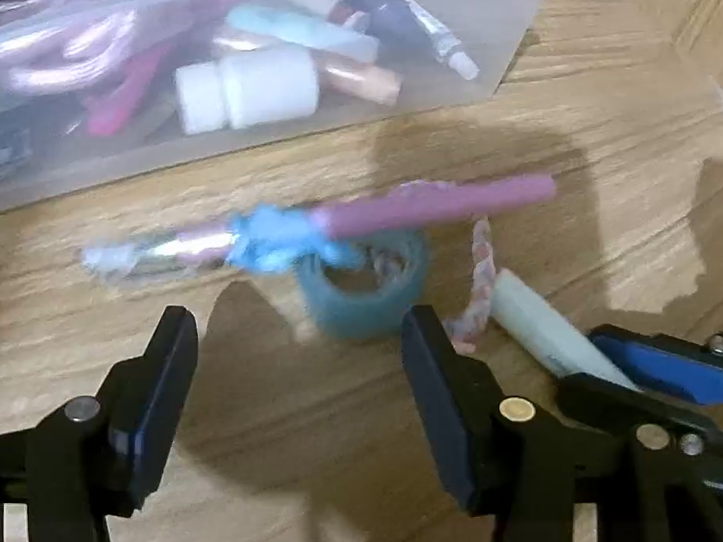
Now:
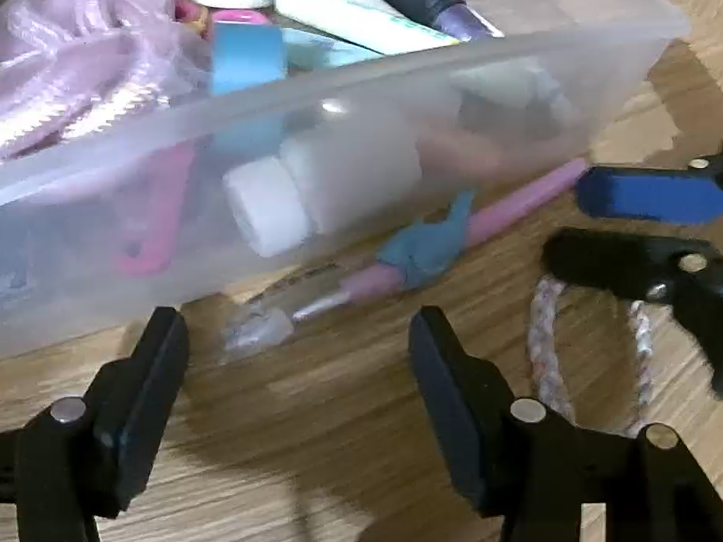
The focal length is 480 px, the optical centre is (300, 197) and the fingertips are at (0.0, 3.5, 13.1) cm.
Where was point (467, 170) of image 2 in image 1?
[364, 96]
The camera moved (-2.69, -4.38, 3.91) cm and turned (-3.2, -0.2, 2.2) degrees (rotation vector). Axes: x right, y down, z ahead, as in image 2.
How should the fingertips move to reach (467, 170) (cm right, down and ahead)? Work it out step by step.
Match in image 1: (364, 96)
Lens distortion: small
Corrected for the turn = (364, 96) rotated by (3.2, 0.2, -2.2) degrees = (362, 65)
Disparity in x = 362 - 467 = -105 px
Pixels from centre = 362 - 300 = 62 px
Depth = (focal length * move right - pixels from centre * move ahead) / disparity = (480 * (-2.69) - 62 * 3.91) / (-105) = (-1291.2 - 242.42) / (-105) = -1533.62 / (-105) = 14.6 cm
Right of the camera: about 5.3 cm
Down from the camera: about -0.8 cm
From the fingertips = (right, down, depth) - fingertips = (5.3, -0.8, 14.6) - (0.0, 3.5, 13.1) = (5.3, -4.3, 1.5) cm
If I closed now, would that point be between the fingertips? no
